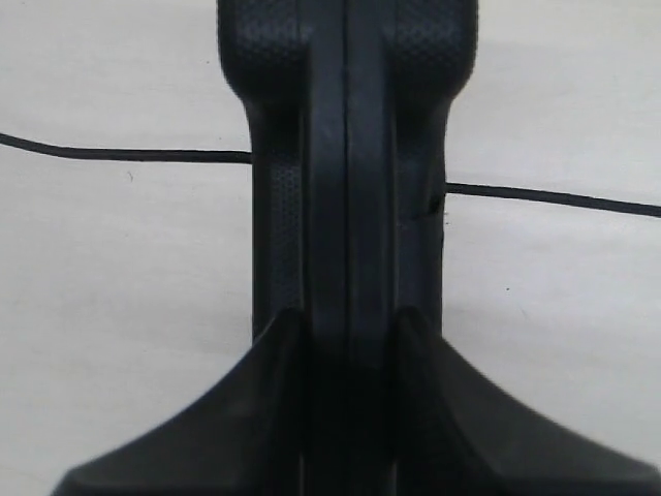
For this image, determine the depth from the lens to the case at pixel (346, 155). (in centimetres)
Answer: 10.7 cm
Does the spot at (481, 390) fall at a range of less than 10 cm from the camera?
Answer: yes
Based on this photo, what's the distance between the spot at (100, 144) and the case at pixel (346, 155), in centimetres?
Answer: 27.4 cm
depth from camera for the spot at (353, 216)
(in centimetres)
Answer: 10.6 cm
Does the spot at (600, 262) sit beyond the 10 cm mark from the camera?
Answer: yes
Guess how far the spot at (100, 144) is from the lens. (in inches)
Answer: 13.1 in
